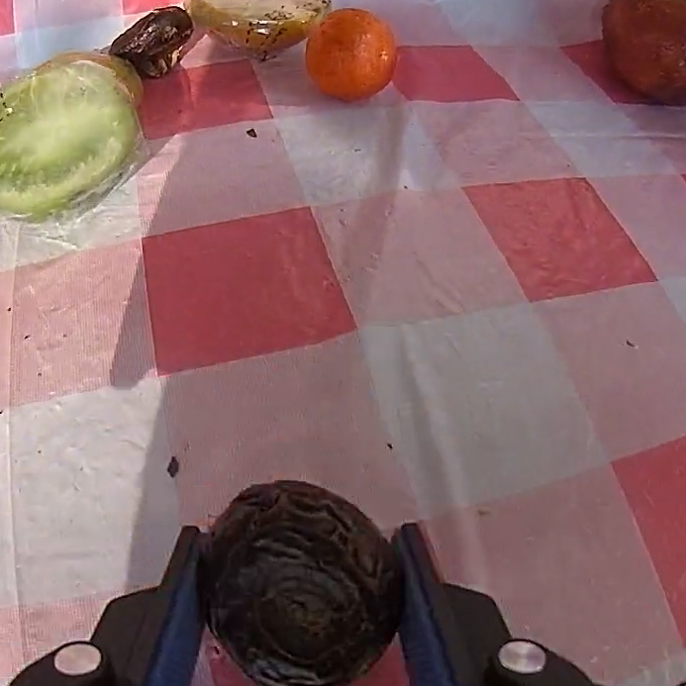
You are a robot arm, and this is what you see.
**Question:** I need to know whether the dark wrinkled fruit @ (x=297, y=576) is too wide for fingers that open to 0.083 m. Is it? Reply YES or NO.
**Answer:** NO

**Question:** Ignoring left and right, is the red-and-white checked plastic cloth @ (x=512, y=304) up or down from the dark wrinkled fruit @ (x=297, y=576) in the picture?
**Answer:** up

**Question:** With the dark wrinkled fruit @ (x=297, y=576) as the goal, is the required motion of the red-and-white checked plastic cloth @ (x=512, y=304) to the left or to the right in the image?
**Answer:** left

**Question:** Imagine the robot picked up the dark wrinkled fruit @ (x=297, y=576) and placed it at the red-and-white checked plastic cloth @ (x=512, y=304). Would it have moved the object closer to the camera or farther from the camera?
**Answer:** farther

